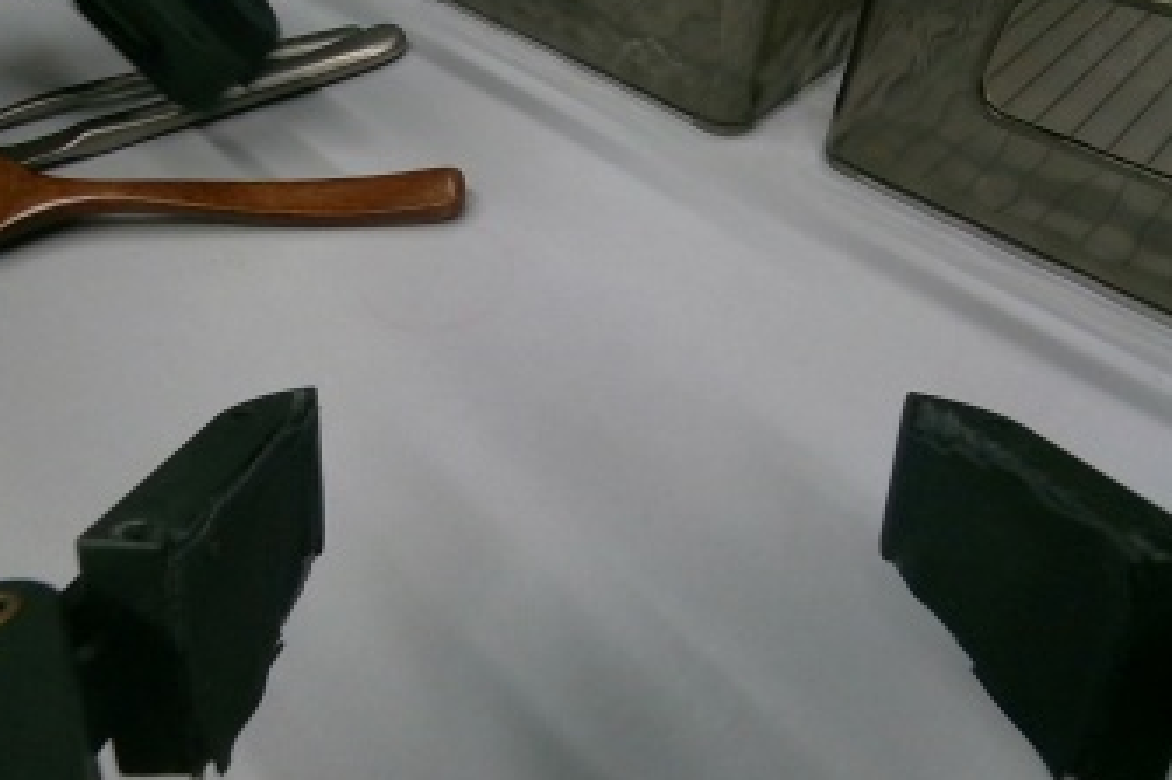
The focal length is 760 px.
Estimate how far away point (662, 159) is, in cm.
21.8
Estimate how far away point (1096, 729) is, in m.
0.07
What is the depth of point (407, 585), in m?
0.14
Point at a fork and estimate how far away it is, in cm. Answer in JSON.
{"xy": [110, 96], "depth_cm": 24.8}
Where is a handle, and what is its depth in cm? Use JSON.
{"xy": [418, 194], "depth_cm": 20.3}
